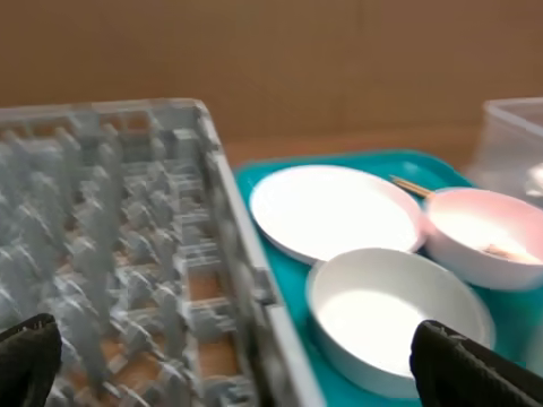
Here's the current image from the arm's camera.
Q: What's farther from the viewpoint: point (214,69) or point (55,341)?
A: Point (214,69).
Q: Could you estimate how far point (18,388) is from the camera?
A: Approximately 76 mm.
Q: How far off is point (534,91) from whoever took this picture?
A: Approximately 751 mm.
Q: Point (466,145) is how far from the camera?
A: Approximately 646 mm.
Q: What's the length of the vector from point (534,91) to point (55,341)?
A: Approximately 903 mm.
Q: Work out whether point (510,271) or point (273,383) is the more distant one.
A: Point (510,271).
